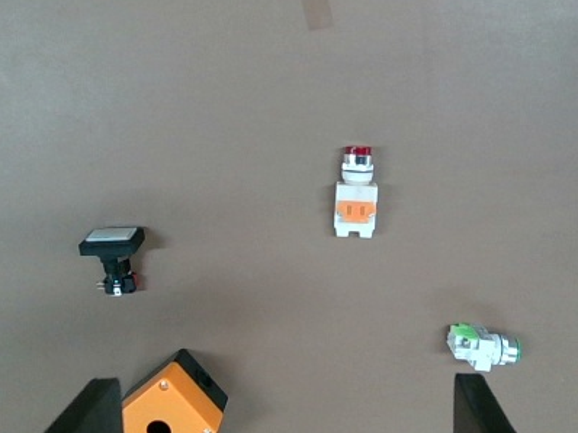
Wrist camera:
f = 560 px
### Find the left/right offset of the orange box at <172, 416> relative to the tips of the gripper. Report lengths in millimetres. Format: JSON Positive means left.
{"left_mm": 125}

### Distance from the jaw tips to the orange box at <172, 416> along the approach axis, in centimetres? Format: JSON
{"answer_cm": 31.0}

